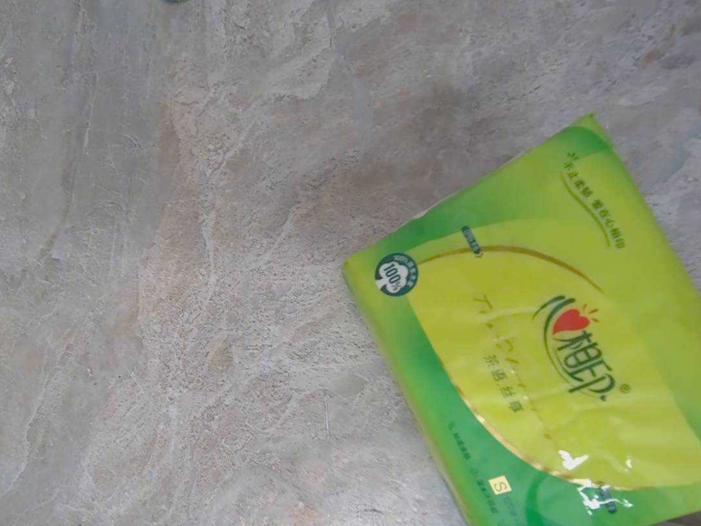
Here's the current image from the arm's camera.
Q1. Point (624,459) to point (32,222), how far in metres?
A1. roughly 0.323 m

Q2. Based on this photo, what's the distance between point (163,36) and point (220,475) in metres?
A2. roughly 0.248 m

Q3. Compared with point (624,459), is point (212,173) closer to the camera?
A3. no

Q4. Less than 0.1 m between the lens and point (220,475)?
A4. no

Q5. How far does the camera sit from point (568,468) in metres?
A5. roughly 0.170 m

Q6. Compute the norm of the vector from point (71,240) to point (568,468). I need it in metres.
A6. roughly 0.278 m

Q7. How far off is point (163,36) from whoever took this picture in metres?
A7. roughly 0.256 m

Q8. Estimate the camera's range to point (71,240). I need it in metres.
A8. roughly 0.249 m

